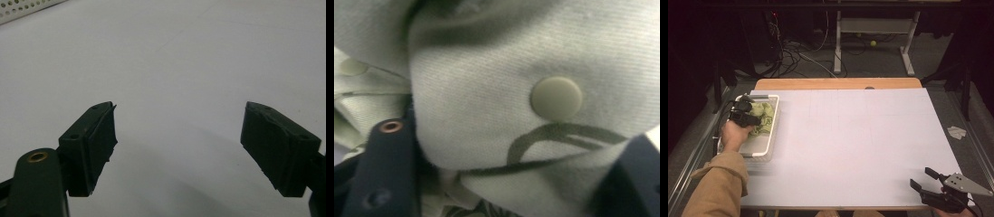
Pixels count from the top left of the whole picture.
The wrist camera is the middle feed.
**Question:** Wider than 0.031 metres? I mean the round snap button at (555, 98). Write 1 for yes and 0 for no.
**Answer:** 0

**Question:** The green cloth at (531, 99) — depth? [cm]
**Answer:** Approx. 5.7 centimetres

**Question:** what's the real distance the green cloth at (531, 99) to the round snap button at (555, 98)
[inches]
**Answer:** Approx. 0.2 inches

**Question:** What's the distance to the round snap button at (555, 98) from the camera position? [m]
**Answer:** Approx. 0.056 metres

